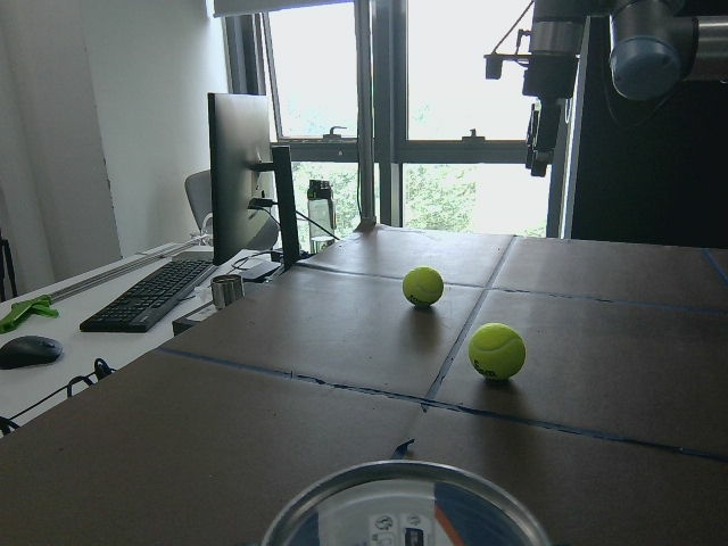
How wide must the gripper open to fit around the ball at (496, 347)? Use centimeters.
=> roughly 6.4 cm
